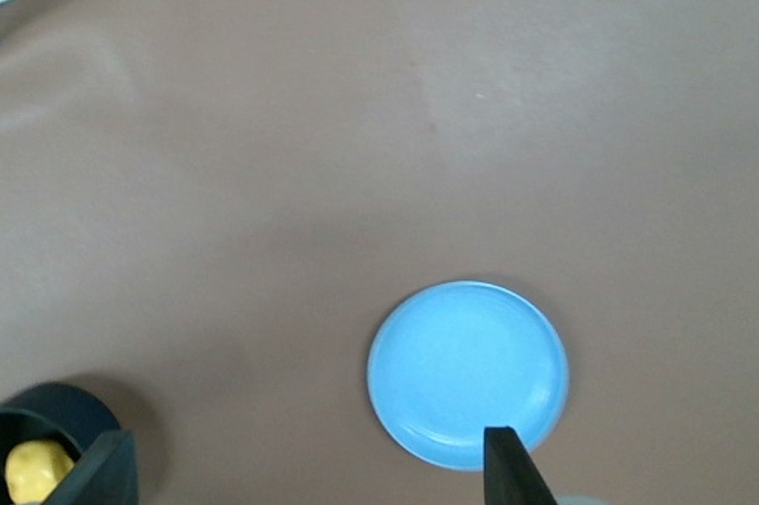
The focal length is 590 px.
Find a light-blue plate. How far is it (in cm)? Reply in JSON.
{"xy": [465, 357], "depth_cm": 60.8}
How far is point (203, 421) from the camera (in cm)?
64.7
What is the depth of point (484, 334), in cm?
60.3
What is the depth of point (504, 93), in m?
0.586
